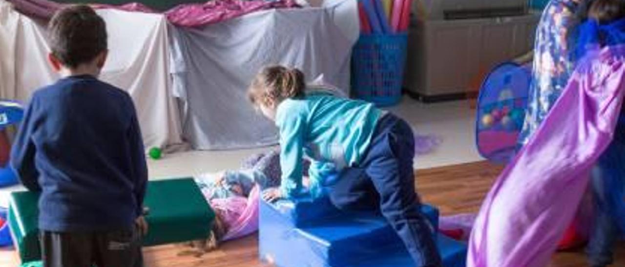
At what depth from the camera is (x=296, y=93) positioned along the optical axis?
223cm

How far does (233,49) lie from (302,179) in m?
1.61

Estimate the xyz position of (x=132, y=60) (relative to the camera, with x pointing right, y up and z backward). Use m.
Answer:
(-0.86, 0.35, -3.56)

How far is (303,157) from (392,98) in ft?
7.58

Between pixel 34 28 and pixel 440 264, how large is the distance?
2228 mm

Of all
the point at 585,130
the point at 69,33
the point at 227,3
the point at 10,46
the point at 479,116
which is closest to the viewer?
the point at 69,33

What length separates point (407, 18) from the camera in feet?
15.1

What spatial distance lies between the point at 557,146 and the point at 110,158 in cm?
128

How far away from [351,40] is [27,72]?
1.74m

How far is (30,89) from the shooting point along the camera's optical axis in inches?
136

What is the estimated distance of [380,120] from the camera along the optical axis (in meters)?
2.14

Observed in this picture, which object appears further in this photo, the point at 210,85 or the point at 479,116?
the point at 210,85

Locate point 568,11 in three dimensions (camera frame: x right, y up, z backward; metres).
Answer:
(0.82, 0.39, -2.38)

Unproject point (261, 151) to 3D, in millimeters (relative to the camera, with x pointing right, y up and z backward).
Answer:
(-256, -89, -3732)

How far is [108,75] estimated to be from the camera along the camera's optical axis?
3508 millimetres

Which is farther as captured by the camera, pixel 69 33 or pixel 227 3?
pixel 227 3

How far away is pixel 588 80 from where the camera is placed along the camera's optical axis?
2.18 meters

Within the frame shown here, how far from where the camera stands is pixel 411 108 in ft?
15.5

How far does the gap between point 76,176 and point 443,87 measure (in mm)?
3610

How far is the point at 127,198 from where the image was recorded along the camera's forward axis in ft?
5.36

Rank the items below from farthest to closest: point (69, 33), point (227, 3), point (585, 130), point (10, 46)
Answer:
point (227, 3) → point (10, 46) → point (585, 130) → point (69, 33)

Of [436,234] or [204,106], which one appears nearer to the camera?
[436,234]

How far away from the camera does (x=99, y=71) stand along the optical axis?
1682mm
